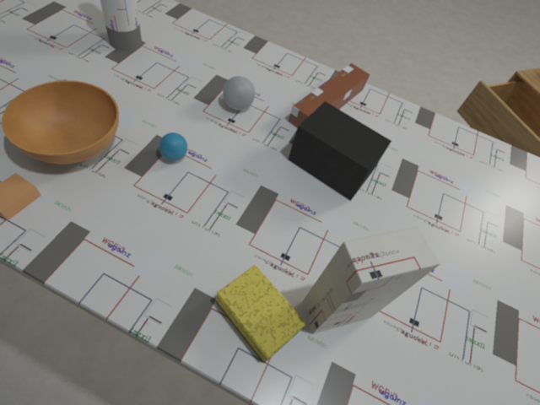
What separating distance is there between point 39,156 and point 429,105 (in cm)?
223.5

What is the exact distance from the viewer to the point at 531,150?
1.084 metres

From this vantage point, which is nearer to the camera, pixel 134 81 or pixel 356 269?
pixel 356 269

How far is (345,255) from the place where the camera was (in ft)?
1.107

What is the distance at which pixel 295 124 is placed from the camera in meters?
0.650

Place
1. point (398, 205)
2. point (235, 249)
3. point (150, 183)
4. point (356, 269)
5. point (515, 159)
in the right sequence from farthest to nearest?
point (515, 159) → point (398, 205) → point (150, 183) → point (235, 249) → point (356, 269)

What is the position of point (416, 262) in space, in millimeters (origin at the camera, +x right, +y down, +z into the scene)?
(134, 55, 336)

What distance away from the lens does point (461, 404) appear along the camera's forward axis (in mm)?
436

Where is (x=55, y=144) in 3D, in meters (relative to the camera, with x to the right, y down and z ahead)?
(-0.321, -0.086, 0.547)

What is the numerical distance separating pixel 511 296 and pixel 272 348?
36.9cm

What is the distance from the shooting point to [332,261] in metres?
0.366

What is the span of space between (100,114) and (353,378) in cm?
52.2

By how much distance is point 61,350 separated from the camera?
1.191 metres

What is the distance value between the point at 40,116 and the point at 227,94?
0.940ft

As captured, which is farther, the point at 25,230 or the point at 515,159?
the point at 515,159

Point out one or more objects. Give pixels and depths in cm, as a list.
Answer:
- box (367, 278): 32.0 cm
- sponge (259, 312): 42.6 cm
- block (16, 196): 47.3 cm

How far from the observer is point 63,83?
552mm

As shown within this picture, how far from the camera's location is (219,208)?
0.535 metres
